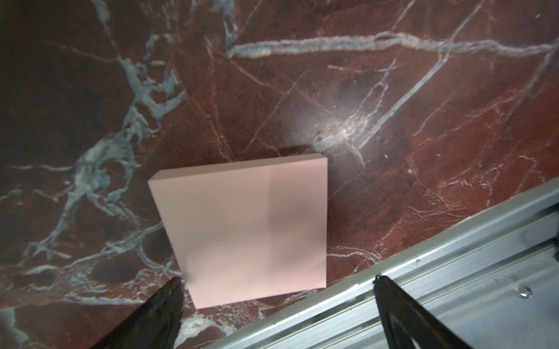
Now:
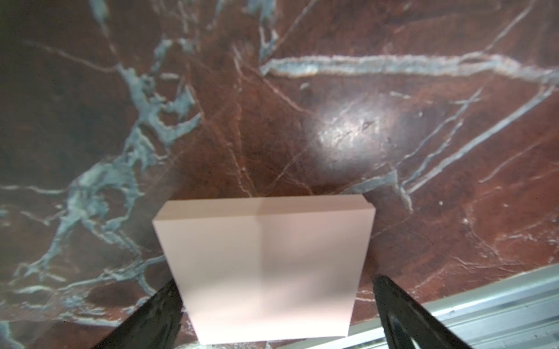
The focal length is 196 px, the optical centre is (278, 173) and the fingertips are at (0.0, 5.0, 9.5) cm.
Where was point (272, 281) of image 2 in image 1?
[256, 241]
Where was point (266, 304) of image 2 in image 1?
[254, 265]
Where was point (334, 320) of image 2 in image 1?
[315, 276]
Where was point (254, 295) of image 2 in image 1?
[243, 257]
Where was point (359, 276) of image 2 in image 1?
[326, 226]
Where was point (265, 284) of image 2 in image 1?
[251, 245]
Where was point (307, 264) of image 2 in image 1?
[282, 218]
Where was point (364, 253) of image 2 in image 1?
[326, 202]
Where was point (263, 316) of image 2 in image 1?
[254, 278]
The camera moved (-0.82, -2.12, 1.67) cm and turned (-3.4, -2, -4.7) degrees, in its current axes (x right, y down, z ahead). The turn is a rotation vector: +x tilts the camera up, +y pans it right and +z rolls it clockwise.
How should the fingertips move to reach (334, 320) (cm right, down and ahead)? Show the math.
In image 1: (315, 276)
Lens distortion: small
Without the rotation = (315, 276) rotated by (3.4, 2, 4.7) degrees = (313, 265)
Parallax in y = 265 - 320 = -55 px
Pixels from centre = 265 - 173 = 92 px
Depth = (focal length · move down - pixels from centre · move ahead) / parallax = (196 · (-2.12) - 92 · 1.67) / (-55) = (-415.52 - 153.64) / (-55) = -569.16 / (-55) = 10.3 cm
Right of the camera ≈ 3.0 cm
Down from the camera ≈ 7.2 cm
From the fingertips = (right, down, depth) - fingertips = (3.0, 7.2, 10.3) - (0.0, 5.0, 9.5) = (3.0, 2.2, 0.8) cm
Is that point where the fingertips would close? no
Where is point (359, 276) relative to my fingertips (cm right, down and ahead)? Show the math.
In image 1: (326, 226)
Lens distortion: small
Without the rotation = (326, 226) rotated by (3.4, 2, 4.7) degrees = (329, 218)
Parallax in y = 218 - 276 = -58 px
Pixels from centre = 218 - 173 = 45 px
Depth = (focal length · move down - pixels from centre · move ahead) / parallax = (196 · (-2.12) - 45 · 1.67) / (-58) = (-415.52 - 75.15) / (-58) = -490.67 / (-58) = 8.5 cm
Right of the camera ≈ 3.5 cm
Down from the camera ≈ 4.2 cm
From the fingertips = (right, down, depth) - fingertips = (3.5, 4.2, 8.5) - (0.0, 5.0, 9.5) = (3.5, -0.8, -1.0) cm
Is that point where the fingertips would close? maybe
